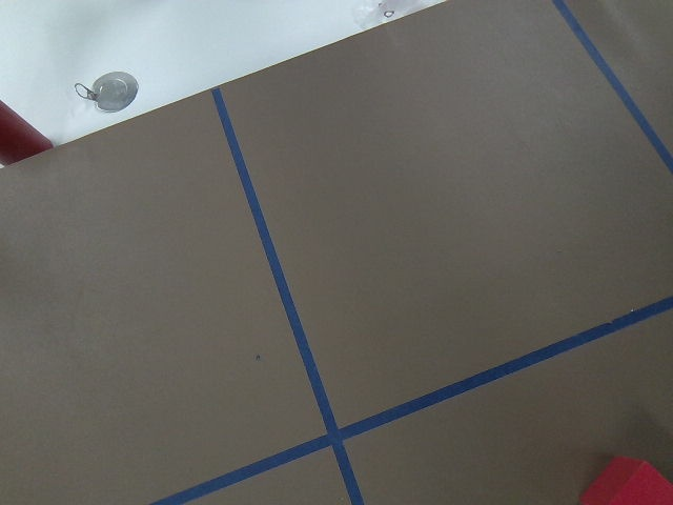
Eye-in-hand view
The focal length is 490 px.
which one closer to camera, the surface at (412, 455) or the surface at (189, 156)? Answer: the surface at (412, 455)
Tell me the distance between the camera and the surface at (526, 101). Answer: 52.3 centimetres
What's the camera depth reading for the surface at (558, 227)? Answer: 47.7 centimetres
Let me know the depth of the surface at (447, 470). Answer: 42.2 centimetres
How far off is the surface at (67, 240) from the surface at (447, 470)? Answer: 44.8 centimetres
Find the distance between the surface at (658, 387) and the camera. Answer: 42.4 centimetres
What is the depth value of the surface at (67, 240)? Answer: 52.6 centimetres
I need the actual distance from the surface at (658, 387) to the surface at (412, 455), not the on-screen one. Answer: 22.3 centimetres
